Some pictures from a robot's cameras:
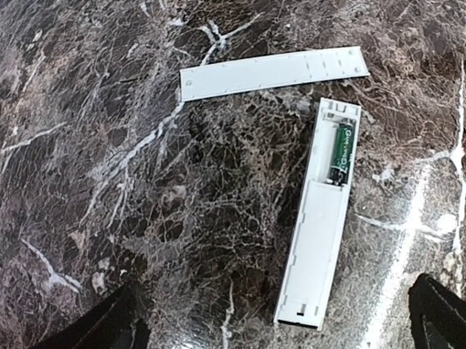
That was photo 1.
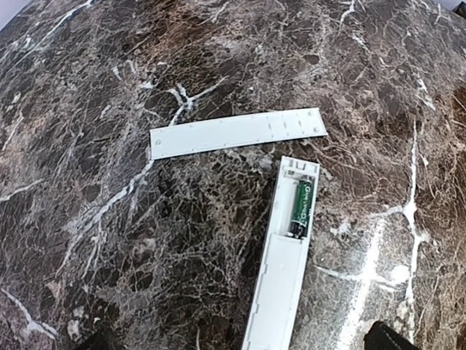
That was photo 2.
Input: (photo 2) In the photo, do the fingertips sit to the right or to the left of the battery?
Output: Left
